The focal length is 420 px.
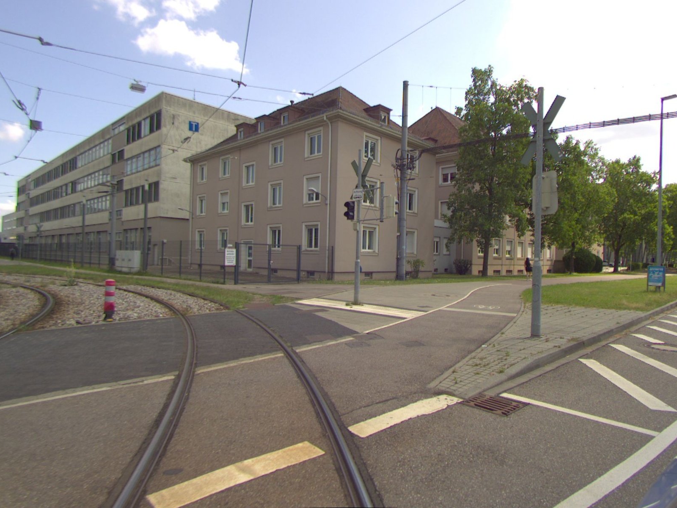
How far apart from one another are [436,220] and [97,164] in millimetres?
49875

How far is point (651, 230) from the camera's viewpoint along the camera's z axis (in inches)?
2132

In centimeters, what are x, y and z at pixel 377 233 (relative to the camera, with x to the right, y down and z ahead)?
(271, -133, 2871)

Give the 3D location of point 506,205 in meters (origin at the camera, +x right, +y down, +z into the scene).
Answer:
(12.07, -3.30, 29.74)

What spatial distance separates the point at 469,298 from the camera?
1461 centimetres

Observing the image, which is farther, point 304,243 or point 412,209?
point 412,209

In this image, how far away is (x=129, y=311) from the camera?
10.2m

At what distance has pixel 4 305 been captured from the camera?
1106 centimetres

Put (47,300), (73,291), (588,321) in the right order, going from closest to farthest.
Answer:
(588,321), (47,300), (73,291)

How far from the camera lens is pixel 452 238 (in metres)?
34.2

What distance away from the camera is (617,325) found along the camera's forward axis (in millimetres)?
8753

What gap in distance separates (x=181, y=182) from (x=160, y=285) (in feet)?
103

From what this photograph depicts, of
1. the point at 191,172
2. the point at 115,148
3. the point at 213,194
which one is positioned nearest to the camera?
the point at 213,194

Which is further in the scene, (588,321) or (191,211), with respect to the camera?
(191,211)

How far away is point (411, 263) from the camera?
31441 millimetres

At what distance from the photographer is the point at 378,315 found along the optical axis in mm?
10024

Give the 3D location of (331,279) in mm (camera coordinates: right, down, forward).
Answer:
(-376, 1432, 24621)

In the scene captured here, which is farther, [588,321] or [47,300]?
[47,300]

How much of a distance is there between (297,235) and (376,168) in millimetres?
6929

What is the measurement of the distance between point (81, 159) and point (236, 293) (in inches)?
2642

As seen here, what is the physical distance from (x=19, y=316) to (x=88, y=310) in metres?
1.32

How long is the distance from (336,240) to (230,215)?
500 inches

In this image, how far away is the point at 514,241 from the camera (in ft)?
159
